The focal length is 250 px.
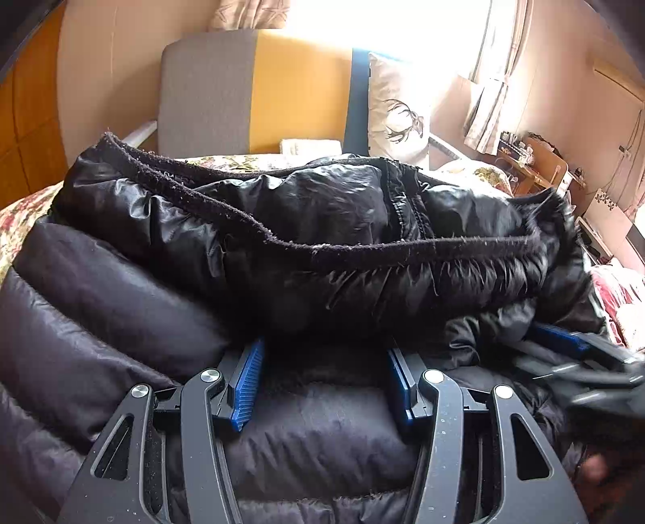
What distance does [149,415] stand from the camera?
52 mm

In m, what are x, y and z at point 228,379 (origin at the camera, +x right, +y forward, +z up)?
(-0.033, 0.078, -0.039)

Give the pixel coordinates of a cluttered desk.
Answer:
(536, 165)

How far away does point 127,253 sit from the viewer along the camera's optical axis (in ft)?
0.291

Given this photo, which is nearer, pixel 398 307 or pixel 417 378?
pixel 417 378

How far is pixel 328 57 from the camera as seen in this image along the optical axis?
2.351 ft

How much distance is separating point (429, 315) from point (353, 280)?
4.1cm

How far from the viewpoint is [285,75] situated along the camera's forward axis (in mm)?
723

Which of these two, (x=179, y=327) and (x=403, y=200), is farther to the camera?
(x=403, y=200)

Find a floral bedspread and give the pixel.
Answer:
[20, 226]

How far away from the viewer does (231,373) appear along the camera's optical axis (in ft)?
0.266

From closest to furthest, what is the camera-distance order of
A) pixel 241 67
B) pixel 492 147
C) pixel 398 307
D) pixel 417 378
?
pixel 417 378
pixel 398 307
pixel 241 67
pixel 492 147

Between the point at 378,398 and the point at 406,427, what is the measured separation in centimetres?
2.1

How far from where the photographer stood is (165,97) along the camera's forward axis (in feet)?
2.075

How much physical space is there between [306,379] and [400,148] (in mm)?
1010

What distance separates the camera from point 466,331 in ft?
0.345

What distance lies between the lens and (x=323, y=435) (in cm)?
6.9

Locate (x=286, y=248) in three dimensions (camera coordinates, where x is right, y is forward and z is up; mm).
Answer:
(-14, 94, 8)

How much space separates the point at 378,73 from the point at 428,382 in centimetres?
105.1
